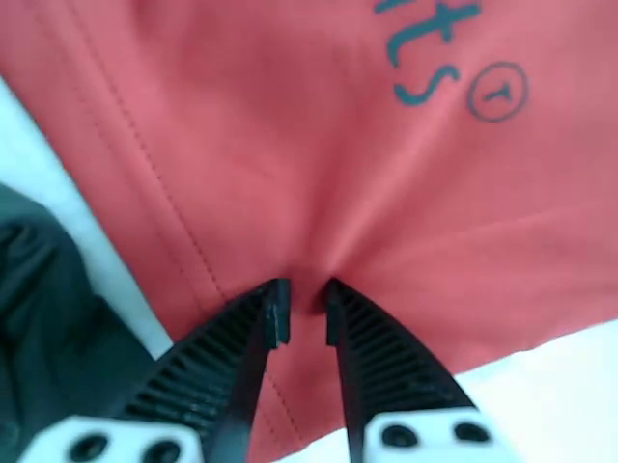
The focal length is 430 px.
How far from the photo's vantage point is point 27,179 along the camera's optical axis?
104 mm

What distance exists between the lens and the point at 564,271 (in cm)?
12.3

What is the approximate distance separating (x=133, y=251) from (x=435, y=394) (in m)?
0.078

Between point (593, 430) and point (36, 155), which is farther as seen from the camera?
point (593, 430)

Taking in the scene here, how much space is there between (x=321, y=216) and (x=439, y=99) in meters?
0.041

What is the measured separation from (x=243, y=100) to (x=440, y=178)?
5.4 centimetres

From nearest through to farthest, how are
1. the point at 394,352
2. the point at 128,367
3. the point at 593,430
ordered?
the point at 394,352, the point at 128,367, the point at 593,430

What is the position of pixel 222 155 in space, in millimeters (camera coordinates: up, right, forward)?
(18, -21, 107)

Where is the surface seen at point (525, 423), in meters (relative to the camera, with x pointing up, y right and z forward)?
(-0.060, 0.068, 0.136)

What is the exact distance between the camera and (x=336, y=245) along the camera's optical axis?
0.114m

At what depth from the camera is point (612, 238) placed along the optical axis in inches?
4.77

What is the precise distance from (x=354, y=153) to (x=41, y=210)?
7.4 cm

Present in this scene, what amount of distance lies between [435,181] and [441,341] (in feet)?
0.153

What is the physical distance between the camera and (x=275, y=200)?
4.37 inches

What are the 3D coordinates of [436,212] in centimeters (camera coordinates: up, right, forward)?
(0.5, 3.5, 11.7)

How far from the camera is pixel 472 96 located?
0.111 m

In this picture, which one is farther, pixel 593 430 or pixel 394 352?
pixel 593 430

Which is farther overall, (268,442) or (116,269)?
(268,442)

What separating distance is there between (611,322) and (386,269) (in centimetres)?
6.7

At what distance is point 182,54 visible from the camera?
0.099 meters

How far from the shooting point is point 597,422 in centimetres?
13.6

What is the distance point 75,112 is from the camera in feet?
0.325

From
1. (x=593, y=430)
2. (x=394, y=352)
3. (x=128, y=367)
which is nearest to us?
(x=394, y=352)
